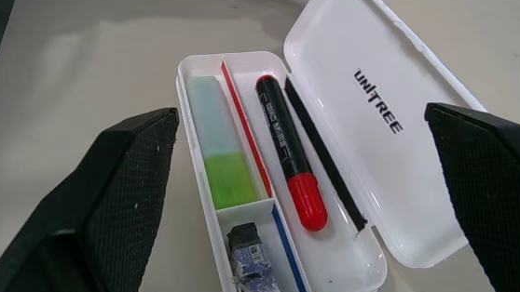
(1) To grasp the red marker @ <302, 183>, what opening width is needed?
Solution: 1.7 centimeters
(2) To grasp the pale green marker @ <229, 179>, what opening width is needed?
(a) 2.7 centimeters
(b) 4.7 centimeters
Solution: (a)
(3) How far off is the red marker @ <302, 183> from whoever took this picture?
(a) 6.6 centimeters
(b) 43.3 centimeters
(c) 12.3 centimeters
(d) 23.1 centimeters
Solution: (d)
